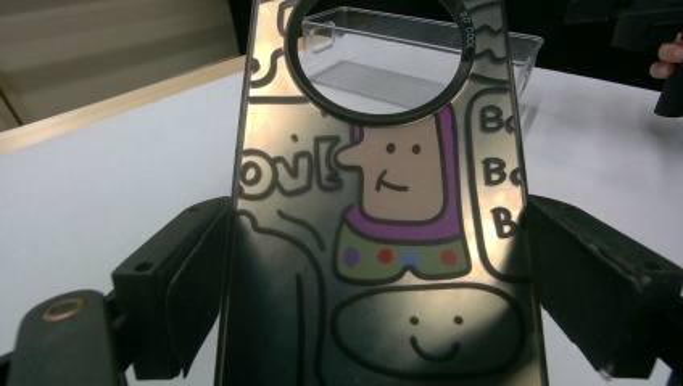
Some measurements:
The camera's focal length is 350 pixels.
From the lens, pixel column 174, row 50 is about 155.7cm away.
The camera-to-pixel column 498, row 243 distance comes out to 8.1cm.
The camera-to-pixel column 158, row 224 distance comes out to 24.3cm.
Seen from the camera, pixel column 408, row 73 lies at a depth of 37.0cm.
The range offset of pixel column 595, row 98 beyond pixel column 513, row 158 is 34.7cm.
